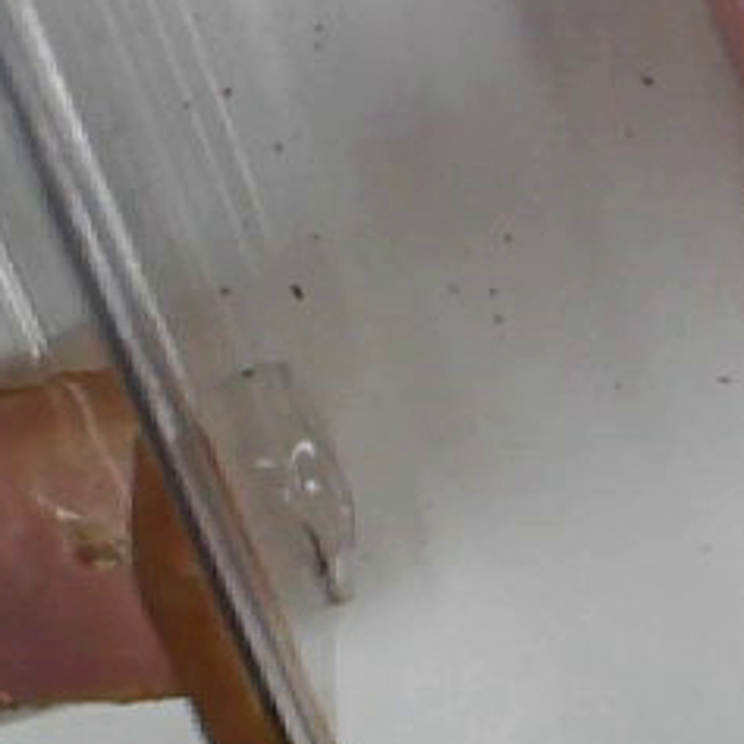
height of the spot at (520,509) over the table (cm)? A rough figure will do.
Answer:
Around 0 cm.
